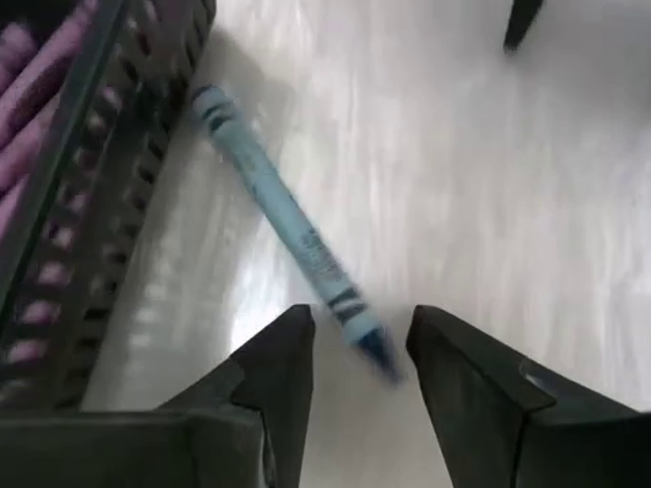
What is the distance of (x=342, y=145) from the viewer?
0.123m

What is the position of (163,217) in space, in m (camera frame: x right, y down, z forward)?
(-0.045, -0.007, 0.123)

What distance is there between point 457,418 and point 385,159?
0.070m

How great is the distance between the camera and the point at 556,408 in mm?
58

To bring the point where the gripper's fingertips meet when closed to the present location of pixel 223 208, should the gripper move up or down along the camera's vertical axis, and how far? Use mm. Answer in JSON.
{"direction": "up", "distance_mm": 30}

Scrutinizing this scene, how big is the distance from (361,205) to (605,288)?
0.066 m

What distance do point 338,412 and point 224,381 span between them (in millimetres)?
54

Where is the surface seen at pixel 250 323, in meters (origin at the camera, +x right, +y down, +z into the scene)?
(-0.020, 0.021, 0.117)

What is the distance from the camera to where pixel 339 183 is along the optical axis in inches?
4.77

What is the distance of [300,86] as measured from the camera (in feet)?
0.416

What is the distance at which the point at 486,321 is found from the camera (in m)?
0.112

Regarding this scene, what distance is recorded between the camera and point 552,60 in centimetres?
12.2

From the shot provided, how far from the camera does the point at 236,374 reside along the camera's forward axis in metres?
0.069

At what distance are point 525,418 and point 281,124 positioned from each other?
3.81 inches

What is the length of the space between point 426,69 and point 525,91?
28mm

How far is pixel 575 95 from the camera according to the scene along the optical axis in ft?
0.393

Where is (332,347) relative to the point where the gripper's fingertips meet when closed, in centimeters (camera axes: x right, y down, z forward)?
(-0.8, 0.7, 0.6)

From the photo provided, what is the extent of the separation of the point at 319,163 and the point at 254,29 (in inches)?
1.85

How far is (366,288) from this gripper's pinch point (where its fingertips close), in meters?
0.011

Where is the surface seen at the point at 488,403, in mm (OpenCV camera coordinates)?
(25, 25, 68)

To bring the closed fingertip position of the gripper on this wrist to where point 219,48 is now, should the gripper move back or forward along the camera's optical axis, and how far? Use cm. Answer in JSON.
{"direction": "forward", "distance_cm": 2.1}

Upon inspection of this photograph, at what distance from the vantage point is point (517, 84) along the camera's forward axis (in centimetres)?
12.1
